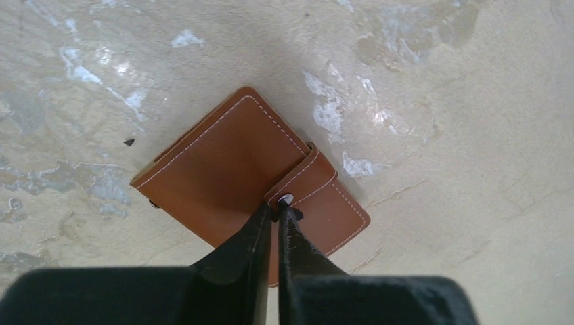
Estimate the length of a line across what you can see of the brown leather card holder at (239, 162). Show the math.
Actual size ≈ 7.5 cm
Edge pixels: (205, 241), (314, 145)
Size in the image = sqrt((314 - 205)^2 + (241 - 145)^2) = 145 px
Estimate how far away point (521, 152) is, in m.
0.174
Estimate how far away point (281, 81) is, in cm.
13.8
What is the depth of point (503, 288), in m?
0.236
